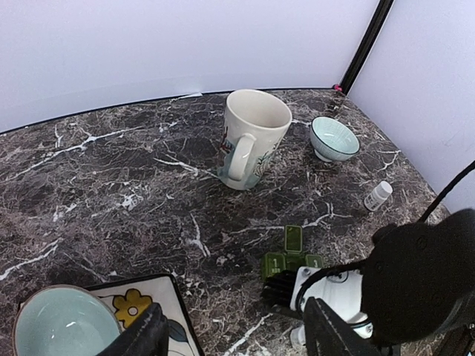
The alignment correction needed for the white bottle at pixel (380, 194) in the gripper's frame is 27.1 centimetres right and 10.8 centimetres down.
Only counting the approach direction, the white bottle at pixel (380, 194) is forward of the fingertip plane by 30.7 centimetres.
